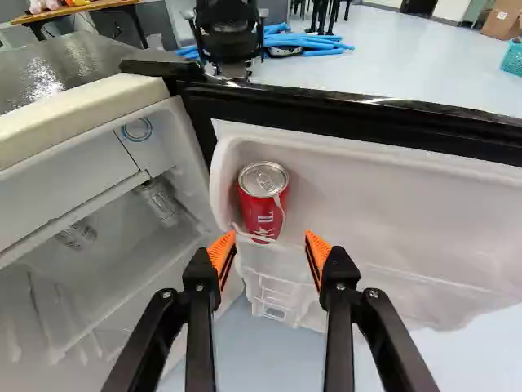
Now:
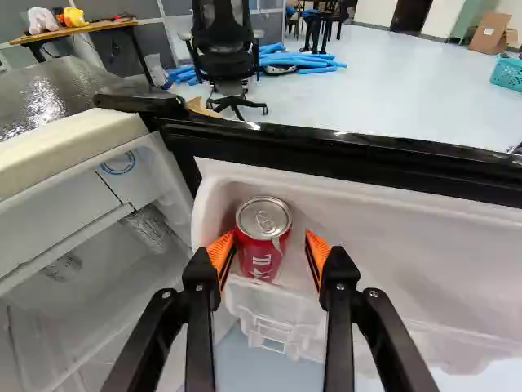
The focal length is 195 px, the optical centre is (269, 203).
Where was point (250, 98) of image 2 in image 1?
[254, 80]
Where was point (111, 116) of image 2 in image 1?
[136, 79]
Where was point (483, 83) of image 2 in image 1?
[493, 69]
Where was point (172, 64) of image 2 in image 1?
[174, 44]
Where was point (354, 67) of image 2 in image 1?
[361, 49]
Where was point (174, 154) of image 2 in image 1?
[192, 120]
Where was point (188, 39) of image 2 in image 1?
[191, 18]
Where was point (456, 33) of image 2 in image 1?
[468, 17]
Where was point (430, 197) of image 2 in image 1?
[422, 153]
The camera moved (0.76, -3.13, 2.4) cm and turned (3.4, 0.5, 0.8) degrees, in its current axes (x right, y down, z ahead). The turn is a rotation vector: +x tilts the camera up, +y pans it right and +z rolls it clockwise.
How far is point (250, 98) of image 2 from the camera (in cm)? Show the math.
In image 1: (254, 80)
Lens distortion: small
Without the rotation = (254, 80) rotated by (-3.4, -0.5, -0.8) degrees = (251, 96)
Shift in y = 96 - 98 = -2 px, too small to triangulate
Estimated depth ≈ 222.3 cm
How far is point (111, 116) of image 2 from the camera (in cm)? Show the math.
In image 1: (136, 79)
Lens distortion: small
Without the rotation = (136, 79) rotated by (-3.4, -0.5, -0.8) degrees = (137, 96)
Shift in x = 137 - 111 = 26 px
Pixels from centre = 137 - 269 = -132 px
Depth = (focal length * move right - pixels from centre * move ahead) / shift = (195 * 0.76 - (-132) * 2.4) / 26 = (148.2 - (-316.8)) / 26 = 465 / 26 = 17.9 cm
